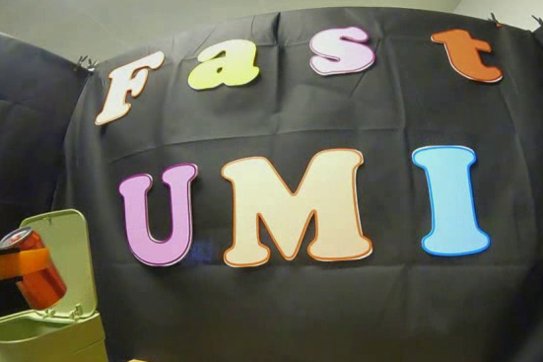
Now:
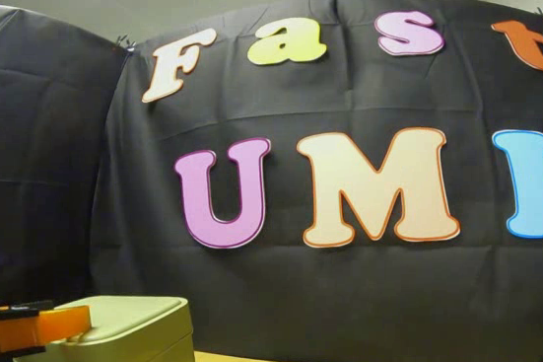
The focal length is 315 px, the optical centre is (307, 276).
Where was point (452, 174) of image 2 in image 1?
[368, 193]
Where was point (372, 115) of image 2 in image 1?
[293, 138]
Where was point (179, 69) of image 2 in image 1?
[128, 93]
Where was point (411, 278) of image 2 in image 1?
[324, 296]
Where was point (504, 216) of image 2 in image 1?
[419, 234]
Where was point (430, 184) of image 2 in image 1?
[344, 205]
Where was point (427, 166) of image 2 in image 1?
[342, 187]
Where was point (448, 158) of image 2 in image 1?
[365, 178]
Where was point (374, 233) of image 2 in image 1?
[288, 253]
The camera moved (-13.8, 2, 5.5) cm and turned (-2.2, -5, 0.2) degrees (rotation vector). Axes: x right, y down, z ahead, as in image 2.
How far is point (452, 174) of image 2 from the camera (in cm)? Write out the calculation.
Match in image 1: (368, 193)
Lens distortion: too large to triangulate
Depth: about 66.9 cm
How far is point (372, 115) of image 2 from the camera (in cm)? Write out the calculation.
Match in image 1: (293, 138)
Lens distortion: too large to triangulate
Depth: about 69.6 cm
